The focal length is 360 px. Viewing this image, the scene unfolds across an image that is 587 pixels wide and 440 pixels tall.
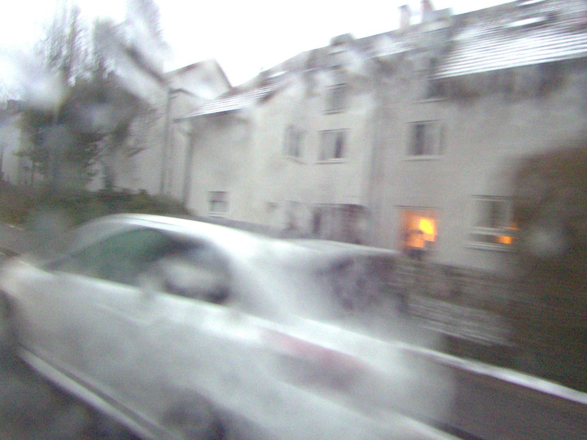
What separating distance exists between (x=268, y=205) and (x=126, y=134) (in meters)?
5.40

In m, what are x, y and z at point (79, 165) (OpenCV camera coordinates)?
(-8.51, -2.07, 15.17)

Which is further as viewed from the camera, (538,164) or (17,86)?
(17,86)

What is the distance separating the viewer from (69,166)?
14.6m

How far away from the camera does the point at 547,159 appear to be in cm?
480

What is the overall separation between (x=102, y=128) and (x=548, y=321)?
13722 mm

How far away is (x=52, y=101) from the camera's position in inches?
564

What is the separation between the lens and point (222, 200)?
42.5 ft

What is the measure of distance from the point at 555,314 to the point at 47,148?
16.8 metres

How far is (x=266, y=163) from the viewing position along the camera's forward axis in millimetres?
12839

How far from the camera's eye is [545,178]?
432 centimetres

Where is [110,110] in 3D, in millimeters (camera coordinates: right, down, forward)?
(-5752, -3311, 11998)

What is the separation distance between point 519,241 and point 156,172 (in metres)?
19.6

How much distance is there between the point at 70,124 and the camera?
15034mm

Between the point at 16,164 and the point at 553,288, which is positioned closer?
the point at 553,288

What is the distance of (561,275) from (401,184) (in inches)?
310

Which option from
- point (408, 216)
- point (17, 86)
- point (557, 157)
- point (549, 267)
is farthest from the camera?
point (17, 86)

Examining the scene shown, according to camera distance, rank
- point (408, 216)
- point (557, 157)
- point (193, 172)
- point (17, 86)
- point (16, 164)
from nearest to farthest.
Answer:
point (557, 157)
point (408, 216)
point (193, 172)
point (17, 86)
point (16, 164)

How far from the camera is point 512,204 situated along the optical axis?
4.73m

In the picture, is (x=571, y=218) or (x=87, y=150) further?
(x=87, y=150)

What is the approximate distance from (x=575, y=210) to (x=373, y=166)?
897cm

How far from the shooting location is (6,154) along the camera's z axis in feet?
86.1

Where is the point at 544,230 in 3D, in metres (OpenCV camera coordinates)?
(3.04, 0.12, 4.18)
